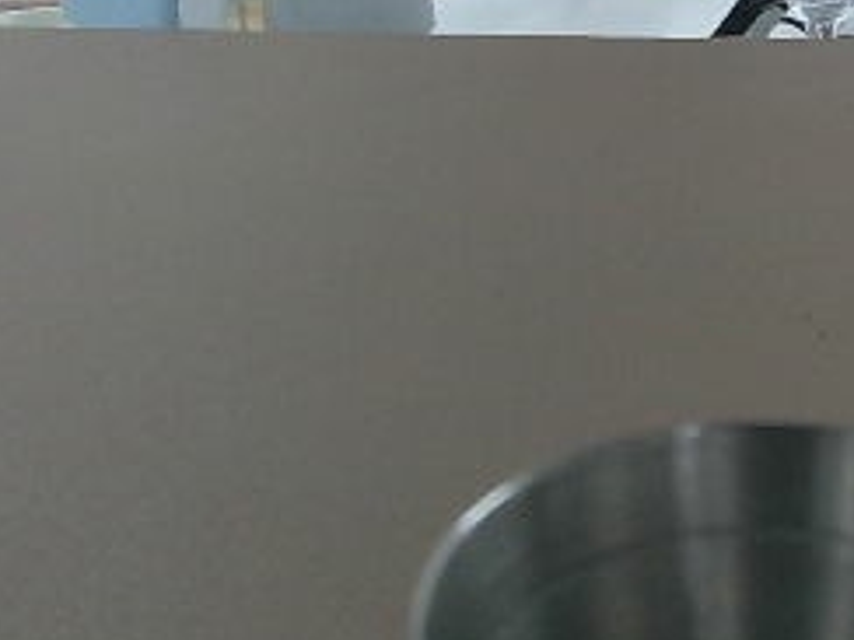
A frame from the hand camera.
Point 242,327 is 0.0 cm above the table.
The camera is 18.1 cm above the table.
